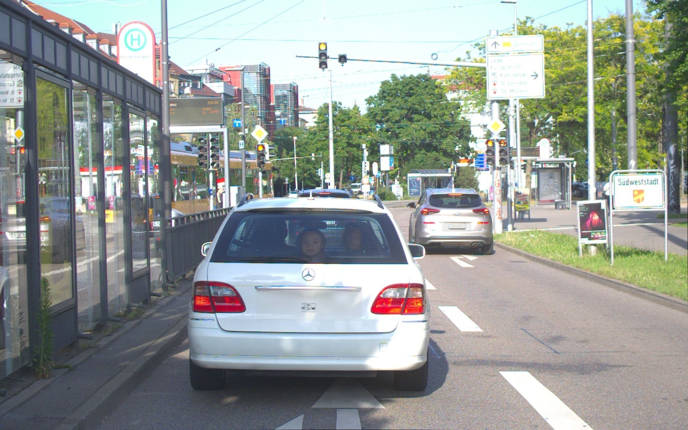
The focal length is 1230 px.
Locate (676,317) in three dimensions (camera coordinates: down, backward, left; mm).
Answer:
(1323, -15261, -4162)

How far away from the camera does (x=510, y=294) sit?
61.3ft

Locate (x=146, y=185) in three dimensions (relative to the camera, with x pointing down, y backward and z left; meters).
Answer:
(-0.28, -13.64, 2.17)

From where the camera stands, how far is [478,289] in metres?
19.6

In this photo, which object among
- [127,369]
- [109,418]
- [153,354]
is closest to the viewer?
[109,418]

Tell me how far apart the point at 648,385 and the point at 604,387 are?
0.39 meters

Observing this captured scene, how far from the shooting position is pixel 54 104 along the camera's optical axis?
9.42 metres

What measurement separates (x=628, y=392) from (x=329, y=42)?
28.9 metres

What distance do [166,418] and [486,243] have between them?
71.9 ft

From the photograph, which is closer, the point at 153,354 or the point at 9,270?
the point at 9,270

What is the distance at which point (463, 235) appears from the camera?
2932 centimetres

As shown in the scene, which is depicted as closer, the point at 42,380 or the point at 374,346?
the point at 374,346

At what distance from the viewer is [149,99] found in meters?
14.1

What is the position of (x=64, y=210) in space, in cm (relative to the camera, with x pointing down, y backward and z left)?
(0, -966, 218)

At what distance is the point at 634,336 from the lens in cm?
1325

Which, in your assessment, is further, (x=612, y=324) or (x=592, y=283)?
(x=592, y=283)

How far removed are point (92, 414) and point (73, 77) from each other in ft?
11.1

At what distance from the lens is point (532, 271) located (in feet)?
78.5

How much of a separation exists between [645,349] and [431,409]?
13.1 feet

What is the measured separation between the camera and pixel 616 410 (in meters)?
8.65

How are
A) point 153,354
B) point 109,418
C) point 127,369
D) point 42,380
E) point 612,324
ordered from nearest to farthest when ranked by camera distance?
1. point 109,418
2. point 42,380
3. point 127,369
4. point 153,354
5. point 612,324

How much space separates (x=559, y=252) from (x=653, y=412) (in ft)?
64.2

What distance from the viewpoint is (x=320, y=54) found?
125ft
